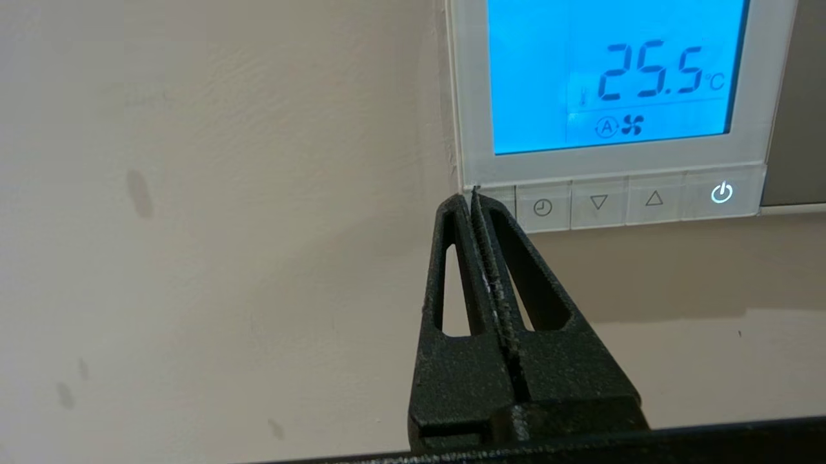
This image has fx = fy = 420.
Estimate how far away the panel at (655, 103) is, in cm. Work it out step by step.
True size ≈ 8.2 cm
Opposite edges: (456, 119), (780, 94)
Size in the image = √((780 - 456)² + (119 - 94)²) = 325 px
Distance from the camera = focal length · true size / size in the image = 420 · 8.2 / 325 = 10.6 cm
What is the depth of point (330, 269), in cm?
14.3
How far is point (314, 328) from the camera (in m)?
0.152
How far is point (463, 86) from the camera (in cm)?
10.9
